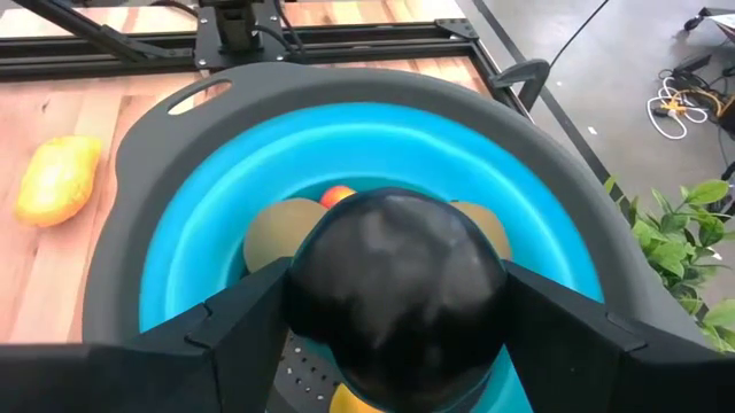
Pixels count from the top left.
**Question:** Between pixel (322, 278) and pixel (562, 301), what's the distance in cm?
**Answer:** 5.1

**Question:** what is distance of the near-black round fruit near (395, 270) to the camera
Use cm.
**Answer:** 8.1

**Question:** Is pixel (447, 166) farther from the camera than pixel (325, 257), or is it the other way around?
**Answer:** pixel (447, 166)

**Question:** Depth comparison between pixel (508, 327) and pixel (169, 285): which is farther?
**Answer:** pixel (169, 285)

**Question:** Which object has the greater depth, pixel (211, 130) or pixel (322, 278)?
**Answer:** pixel (211, 130)

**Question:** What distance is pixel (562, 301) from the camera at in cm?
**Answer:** 7.7

